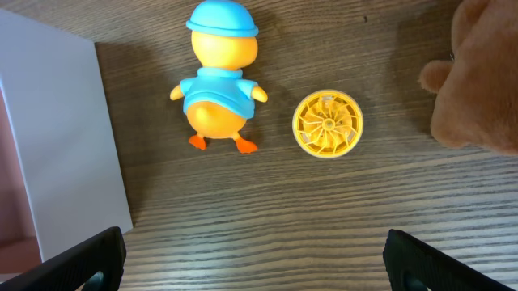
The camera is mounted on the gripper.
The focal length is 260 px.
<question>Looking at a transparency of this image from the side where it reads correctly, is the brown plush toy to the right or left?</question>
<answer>right</answer>
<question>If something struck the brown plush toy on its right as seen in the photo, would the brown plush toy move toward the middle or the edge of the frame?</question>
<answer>the middle</answer>
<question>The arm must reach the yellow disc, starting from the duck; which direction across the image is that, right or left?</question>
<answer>right</answer>
